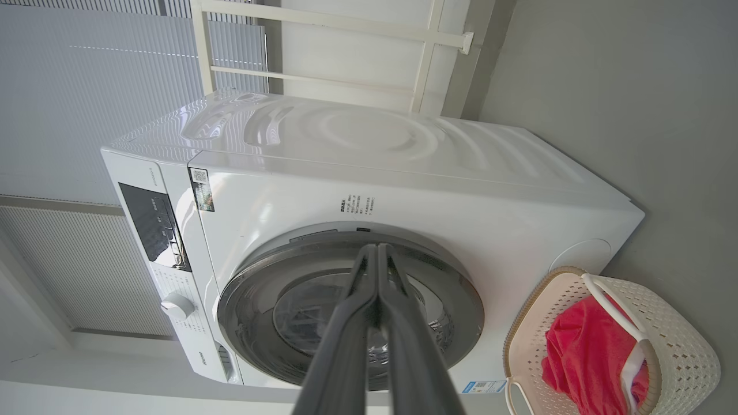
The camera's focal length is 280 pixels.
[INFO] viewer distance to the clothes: 443 mm.
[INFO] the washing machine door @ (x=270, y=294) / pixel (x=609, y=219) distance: 541 mm.
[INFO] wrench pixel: Not found.
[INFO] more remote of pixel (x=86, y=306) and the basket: Pixel (x=86, y=306).
